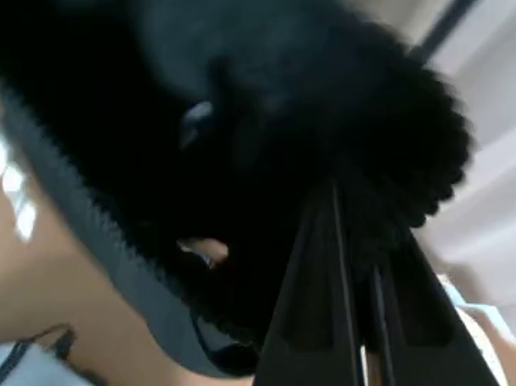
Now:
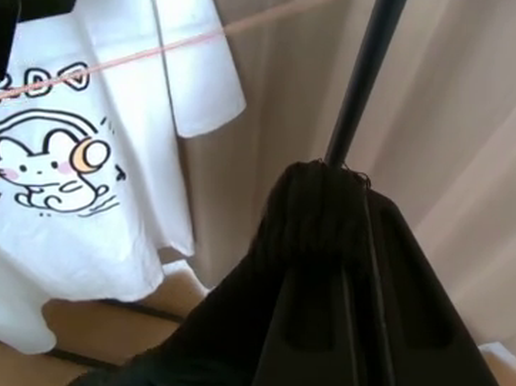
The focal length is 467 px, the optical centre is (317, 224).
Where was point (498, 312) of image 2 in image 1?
[508, 275]
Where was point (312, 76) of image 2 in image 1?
out of view
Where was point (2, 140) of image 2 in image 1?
out of view
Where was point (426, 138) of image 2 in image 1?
[508, 73]
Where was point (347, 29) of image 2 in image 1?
out of view
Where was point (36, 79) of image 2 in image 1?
out of view
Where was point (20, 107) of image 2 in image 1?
out of view
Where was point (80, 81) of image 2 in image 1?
out of view
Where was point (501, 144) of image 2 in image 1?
out of view
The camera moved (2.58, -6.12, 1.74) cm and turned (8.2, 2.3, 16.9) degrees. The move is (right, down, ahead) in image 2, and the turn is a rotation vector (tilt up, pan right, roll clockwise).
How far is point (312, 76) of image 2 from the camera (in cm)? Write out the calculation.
Match in image 1: out of view, so can't triangulate
Depth by eye ≈ 62.1 cm
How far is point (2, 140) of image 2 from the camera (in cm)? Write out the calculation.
Match in image 1: out of view, so can't triangulate
Depth by eye ≈ 51.9 cm
